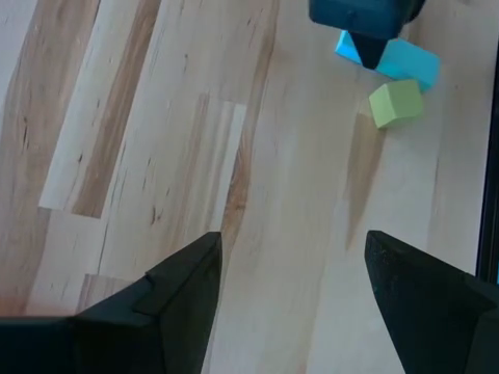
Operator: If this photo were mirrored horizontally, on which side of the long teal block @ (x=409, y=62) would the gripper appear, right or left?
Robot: Right.
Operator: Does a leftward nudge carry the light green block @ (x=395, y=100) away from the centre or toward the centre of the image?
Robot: Toward the centre.
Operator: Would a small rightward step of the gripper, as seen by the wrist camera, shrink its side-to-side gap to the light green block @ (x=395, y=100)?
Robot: Yes.
